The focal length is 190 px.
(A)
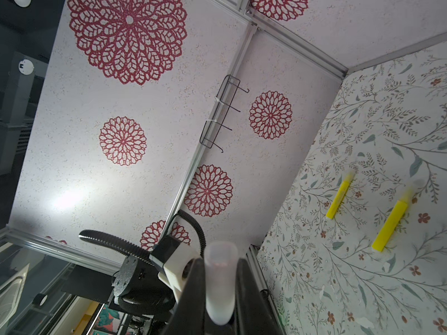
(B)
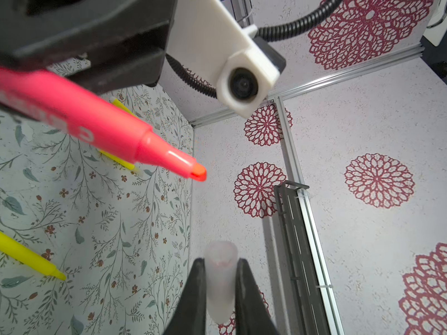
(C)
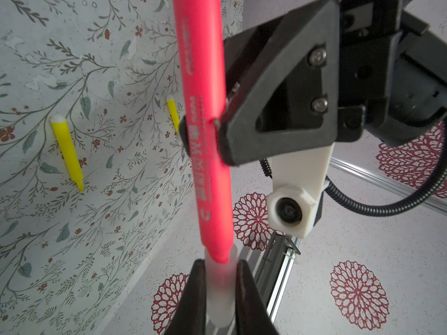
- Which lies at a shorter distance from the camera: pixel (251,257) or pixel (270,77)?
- Pixel (270,77).
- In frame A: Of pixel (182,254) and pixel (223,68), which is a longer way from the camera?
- Pixel (223,68).
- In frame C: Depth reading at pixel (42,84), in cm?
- Approx. 21.1 centimeters.
